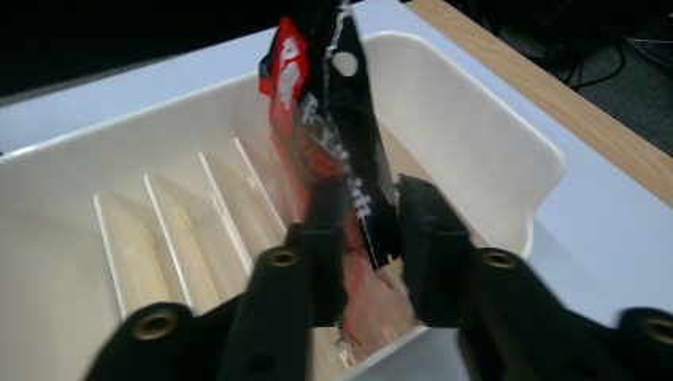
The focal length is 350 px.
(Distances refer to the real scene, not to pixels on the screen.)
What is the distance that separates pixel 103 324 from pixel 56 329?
21 mm

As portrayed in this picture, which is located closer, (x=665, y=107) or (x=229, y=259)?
(x=229, y=259)

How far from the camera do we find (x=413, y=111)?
0.743ft

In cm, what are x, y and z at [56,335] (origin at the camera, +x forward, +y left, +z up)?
(18.1, 14.8, -7.7)

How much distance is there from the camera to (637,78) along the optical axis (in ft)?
4.379

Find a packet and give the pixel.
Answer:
(334, 135)

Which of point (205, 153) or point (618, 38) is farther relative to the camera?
point (618, 38)

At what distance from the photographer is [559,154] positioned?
153mm

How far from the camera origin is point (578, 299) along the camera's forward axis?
8.21 inches

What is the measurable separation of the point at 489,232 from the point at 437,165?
0.053 metres

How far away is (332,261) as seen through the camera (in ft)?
0.251

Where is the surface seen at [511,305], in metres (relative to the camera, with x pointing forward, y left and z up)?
(0.059, -0.030, -0.020)

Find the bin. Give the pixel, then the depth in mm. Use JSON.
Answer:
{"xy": [476, 119], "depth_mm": 184}

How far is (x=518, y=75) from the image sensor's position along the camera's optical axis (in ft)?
1.180

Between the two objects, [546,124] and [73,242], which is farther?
[546,124]

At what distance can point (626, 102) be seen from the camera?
4.117 ft

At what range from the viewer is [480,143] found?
0.188 m

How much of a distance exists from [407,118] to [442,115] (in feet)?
0.103

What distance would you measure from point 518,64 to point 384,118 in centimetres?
22.4
